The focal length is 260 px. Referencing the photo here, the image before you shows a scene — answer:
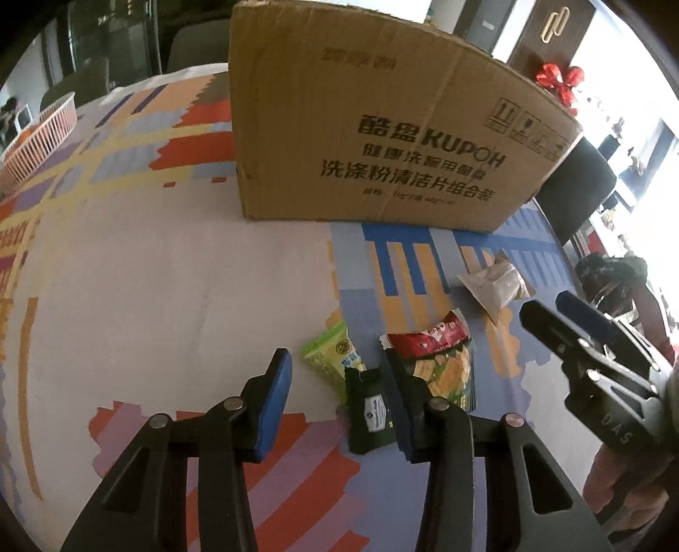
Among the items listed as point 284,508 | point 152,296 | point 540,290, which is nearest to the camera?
point 284,508

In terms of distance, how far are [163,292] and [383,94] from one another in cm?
18.0

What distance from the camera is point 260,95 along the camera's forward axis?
0.10 m

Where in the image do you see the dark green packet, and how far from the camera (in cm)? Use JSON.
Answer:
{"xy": [368, 414], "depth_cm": 12.2}

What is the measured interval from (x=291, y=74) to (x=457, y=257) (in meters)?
0.19

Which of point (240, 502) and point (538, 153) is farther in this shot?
point (538, 153)

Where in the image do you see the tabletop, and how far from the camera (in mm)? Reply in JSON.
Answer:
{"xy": [170, 297], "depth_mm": 151}

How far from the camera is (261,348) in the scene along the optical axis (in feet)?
0.49

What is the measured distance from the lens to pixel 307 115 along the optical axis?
0.360 ft

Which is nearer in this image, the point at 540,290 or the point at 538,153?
the point at 538,153

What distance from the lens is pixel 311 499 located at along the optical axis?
0.11 meters

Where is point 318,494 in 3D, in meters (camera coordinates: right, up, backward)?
(-0.010, -0.119, -0.115)

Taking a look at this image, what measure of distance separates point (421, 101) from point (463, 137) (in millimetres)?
38

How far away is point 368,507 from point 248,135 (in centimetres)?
22.3

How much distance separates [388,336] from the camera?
158mm

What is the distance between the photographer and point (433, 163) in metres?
0.14

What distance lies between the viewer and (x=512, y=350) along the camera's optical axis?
0.18 metres

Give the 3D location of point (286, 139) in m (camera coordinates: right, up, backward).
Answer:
(-0.027, 0.080, -0.123)

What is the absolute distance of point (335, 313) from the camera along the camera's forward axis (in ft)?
0.55
